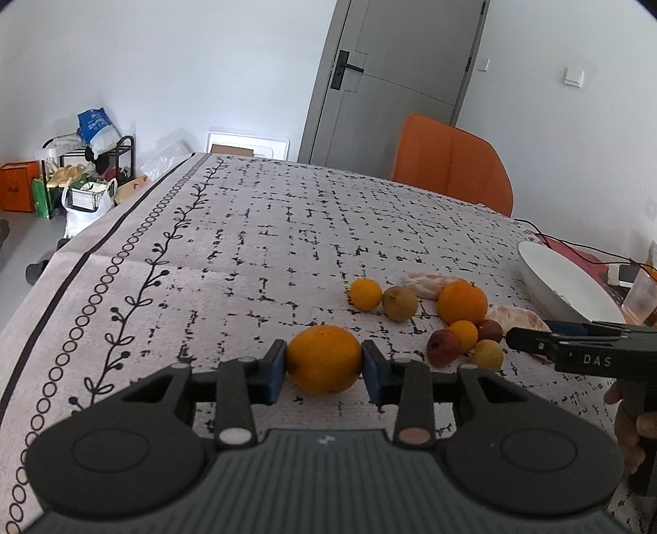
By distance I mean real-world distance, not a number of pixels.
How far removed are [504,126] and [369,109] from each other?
742mm

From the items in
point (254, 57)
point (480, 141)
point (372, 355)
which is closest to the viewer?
point (372, 355)

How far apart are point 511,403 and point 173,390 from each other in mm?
92

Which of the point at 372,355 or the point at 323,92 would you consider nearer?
the point at 372,355

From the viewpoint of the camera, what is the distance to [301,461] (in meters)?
0.052

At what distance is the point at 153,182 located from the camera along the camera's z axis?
1.101 feet

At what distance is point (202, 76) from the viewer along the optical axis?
1.289m

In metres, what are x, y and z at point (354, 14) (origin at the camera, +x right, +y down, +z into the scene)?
(0.156, -1.381, 1.173)

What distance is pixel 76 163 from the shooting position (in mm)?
1245

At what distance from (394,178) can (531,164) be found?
2.678 feet

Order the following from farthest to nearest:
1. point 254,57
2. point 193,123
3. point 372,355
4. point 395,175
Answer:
point 193,123 > point 254,57 > point 395,175 > point 372,355

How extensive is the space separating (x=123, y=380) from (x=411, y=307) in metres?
0.194

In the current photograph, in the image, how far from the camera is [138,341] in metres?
0.150

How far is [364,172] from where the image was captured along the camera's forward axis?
5.705 ft

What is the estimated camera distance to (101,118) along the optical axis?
118.9cm

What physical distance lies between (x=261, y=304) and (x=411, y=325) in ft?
0.367

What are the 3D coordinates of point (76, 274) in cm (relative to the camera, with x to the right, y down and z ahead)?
(-18.6, 0.0, 17.2)

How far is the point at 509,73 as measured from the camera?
42.81 inches

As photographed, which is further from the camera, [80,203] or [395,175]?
[80,203]

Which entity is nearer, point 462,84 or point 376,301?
point 376,301

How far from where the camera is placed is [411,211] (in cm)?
43.3

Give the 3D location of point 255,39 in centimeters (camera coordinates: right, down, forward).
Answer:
(-36.8, -122.8, 121.6)

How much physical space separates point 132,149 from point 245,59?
0.823 m
